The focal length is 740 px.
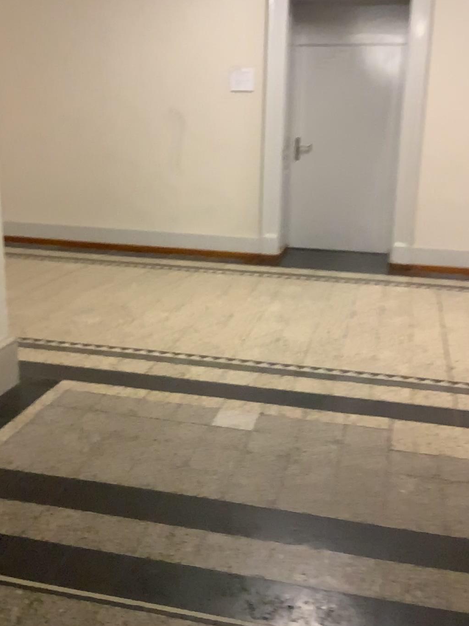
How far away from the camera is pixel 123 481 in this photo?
2893mm

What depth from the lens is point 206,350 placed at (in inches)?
172

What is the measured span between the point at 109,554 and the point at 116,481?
1.52 feet

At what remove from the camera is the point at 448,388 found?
152 inches

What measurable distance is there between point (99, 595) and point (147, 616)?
6.9 inches

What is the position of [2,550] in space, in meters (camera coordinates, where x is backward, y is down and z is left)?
(-2.45, 0.77, 0.76)

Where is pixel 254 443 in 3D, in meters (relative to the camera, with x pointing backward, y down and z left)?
(-3.24, 0.56, -0.09)

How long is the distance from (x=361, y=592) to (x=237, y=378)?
5.85 ft

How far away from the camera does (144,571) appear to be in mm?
2364

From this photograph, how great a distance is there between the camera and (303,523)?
265 cm

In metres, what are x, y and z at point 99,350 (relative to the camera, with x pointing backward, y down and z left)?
(-4.31, 0.22, 0.79)

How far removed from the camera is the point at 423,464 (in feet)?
10.1

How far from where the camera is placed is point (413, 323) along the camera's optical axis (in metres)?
4.87

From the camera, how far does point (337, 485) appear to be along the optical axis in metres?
2.90

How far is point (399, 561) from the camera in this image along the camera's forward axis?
2458 mm
